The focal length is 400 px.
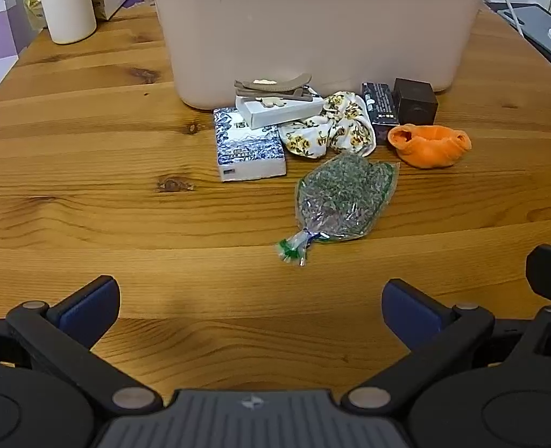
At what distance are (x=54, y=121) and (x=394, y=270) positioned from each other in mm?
320

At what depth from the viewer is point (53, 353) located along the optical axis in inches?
2.80

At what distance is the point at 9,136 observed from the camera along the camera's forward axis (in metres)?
0.32

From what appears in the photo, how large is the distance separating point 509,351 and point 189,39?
10.80 inches

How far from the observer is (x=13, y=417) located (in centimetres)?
4.9

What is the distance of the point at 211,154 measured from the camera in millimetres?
303

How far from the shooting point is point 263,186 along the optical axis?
0.28 metres

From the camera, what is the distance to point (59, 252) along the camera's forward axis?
9.55 inches

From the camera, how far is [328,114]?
0.31 m

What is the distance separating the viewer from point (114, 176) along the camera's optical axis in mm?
287

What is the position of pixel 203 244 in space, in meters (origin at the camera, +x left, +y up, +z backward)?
(0.045, -0.013, -0.252)

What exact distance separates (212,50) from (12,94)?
26.1 cm

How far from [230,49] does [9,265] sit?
0.22 meters

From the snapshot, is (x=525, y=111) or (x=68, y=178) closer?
(x=68, y=178)

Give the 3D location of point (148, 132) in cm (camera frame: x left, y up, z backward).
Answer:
(10.7, 7.6, -31.9)

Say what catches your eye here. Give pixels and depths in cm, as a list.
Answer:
- dark carton [380,105]: 30.7 cm
- dark brown cube box [415,101]: 29.8 cm
- wooden table [91,178]: 28.4 cm
- white box [279,109]: 28.2 cm
- beige plastic bin [317,16]: 26.2 cm
- blue-white tissue pack [248,152]: 27.3 cm

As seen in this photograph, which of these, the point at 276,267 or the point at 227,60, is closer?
the point at 276,267
